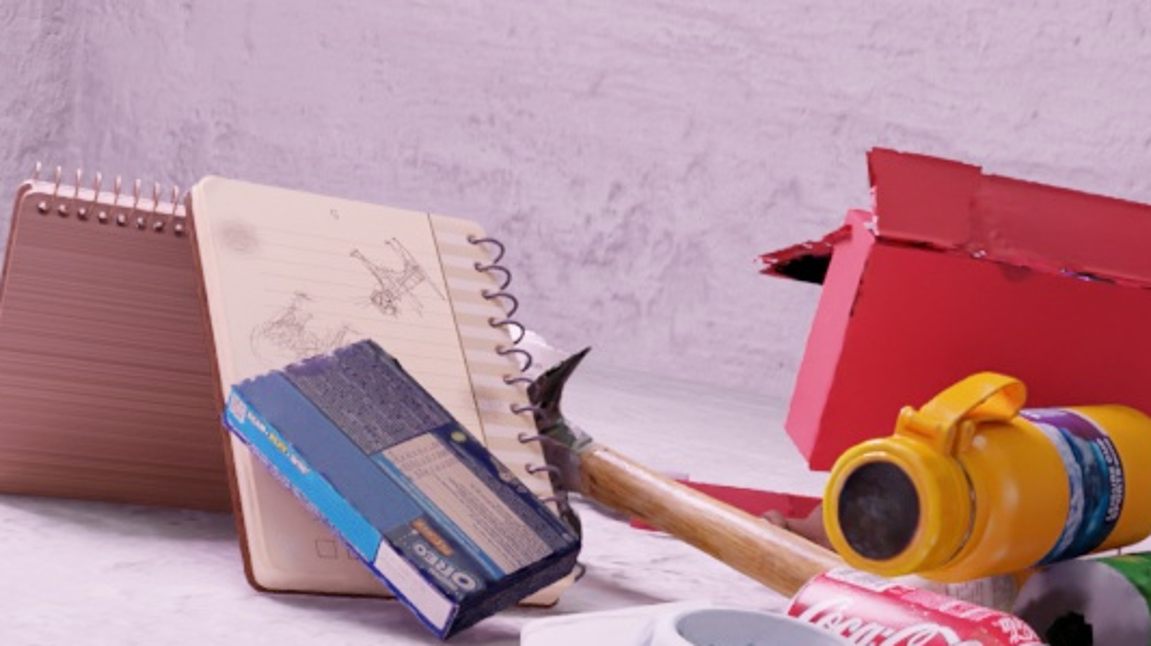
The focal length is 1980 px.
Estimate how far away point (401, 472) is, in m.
0.854
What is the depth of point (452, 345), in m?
0.935
